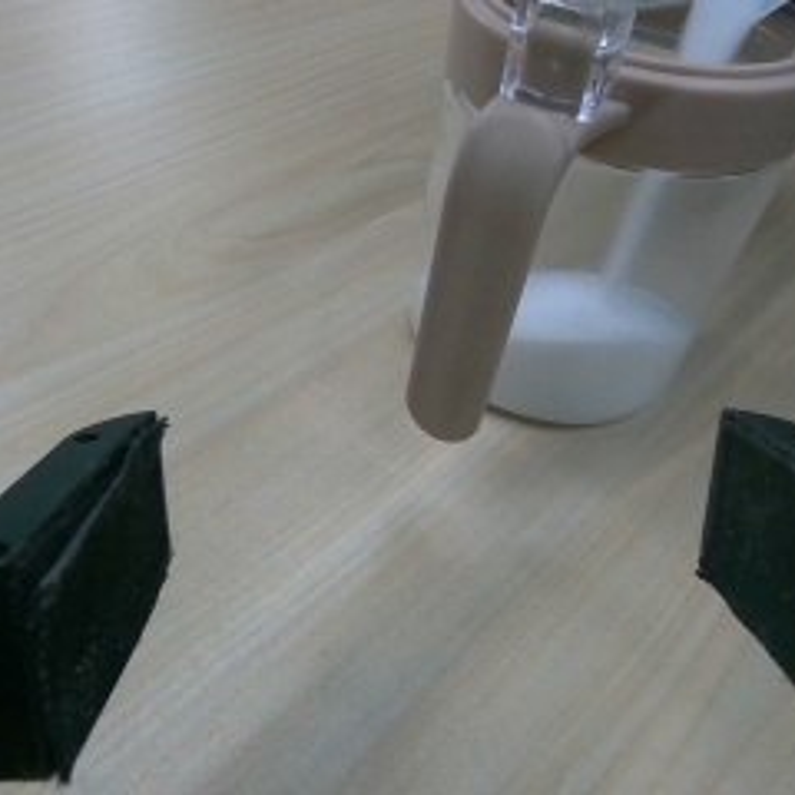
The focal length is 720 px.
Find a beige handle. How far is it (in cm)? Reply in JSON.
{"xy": [518, 144], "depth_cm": 11.7}
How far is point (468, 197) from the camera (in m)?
0.122
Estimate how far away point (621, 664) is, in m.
0.149
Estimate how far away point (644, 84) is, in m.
0.124
